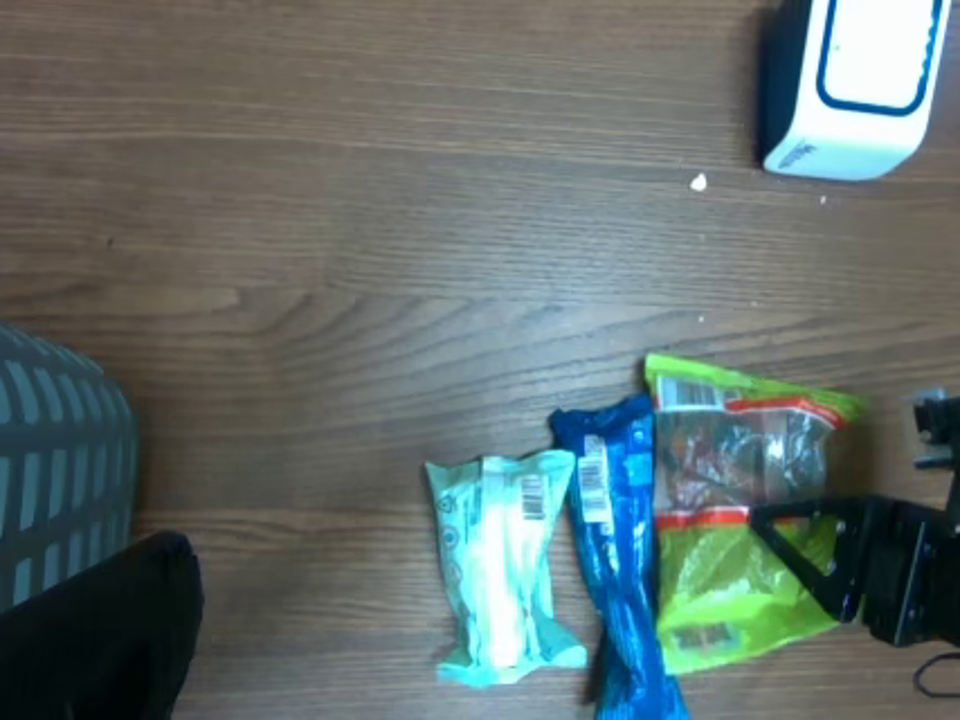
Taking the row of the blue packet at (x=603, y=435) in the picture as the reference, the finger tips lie below it.
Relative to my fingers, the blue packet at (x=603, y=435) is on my right.
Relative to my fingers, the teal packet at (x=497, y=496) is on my left.
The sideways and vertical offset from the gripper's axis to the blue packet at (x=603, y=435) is 0.017 m to the right and 0.176 m down.
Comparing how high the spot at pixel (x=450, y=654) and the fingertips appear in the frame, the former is lower.
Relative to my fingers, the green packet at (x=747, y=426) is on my right.
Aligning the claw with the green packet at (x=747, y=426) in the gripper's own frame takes 0.101 m to the right and 0.174 m down.
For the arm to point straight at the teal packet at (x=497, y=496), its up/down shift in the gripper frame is 0.190 m down.
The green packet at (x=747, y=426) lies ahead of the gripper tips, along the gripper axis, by 0.287 m.
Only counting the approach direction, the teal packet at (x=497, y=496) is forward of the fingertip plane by 0.243 m.
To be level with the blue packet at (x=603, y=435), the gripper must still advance 0.280 m.
